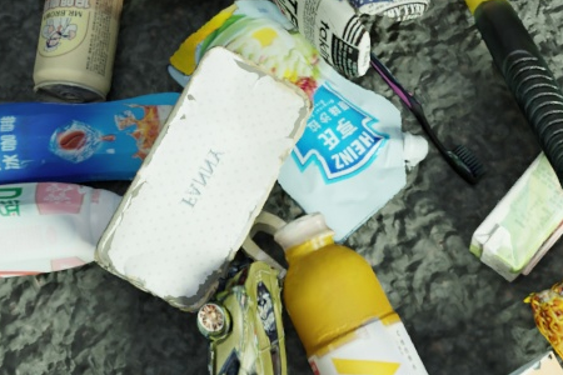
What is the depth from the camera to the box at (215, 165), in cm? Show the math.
Opposite edges: (266, 72), (141, 290)
True size across the view ≈ 17.0 cm
Size in the image = sqrt((266 - 141)^2 + (290 - 72)^2) = 251 px
Focal length ≈ 1150 px
Distance from the camera = focal length * true size / size in the image = 1150 * 17.0 / 251 = 77.9 cm
